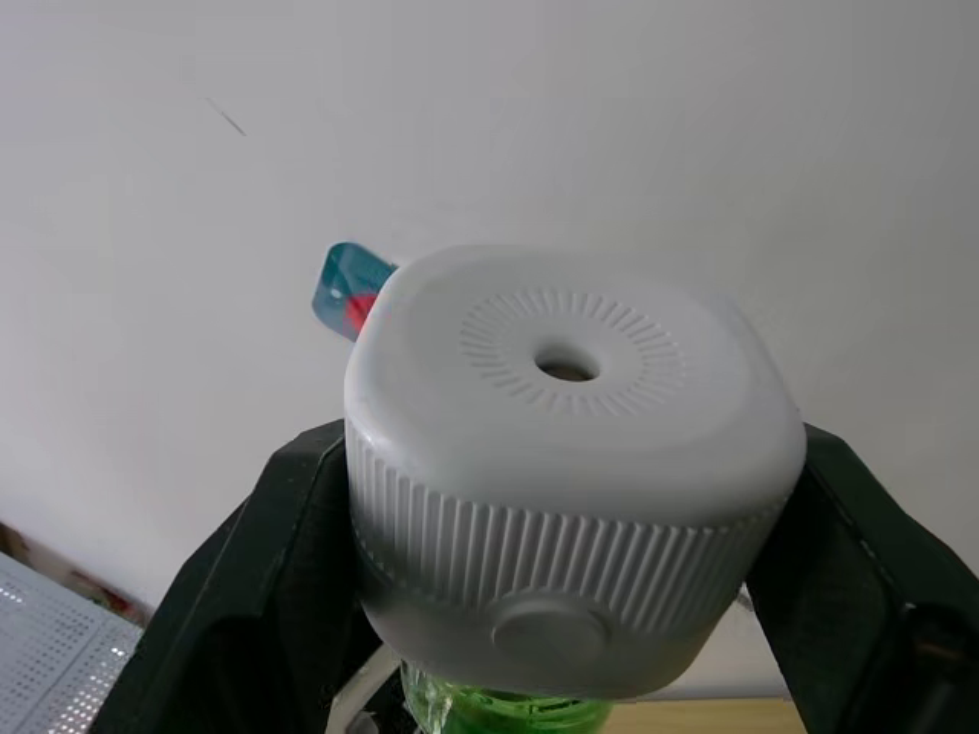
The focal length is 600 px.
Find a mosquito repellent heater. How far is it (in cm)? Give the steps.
Position in the image: (575, 439)
Edge pixels: (347, 453), (787, 497)
Size in the image = √((787 − 347)² + (497 − 453)²) = 442 px
True size ≈ 5.0 cm
Depth = focal length × true size ÷ size in the image = 600 × 5.0 ÷ 442 = 6.8 cm
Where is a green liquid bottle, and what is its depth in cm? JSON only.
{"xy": [453, 710], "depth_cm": 9.7}
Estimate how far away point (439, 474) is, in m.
0.06
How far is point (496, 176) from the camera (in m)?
0.23
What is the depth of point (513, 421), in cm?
6.5
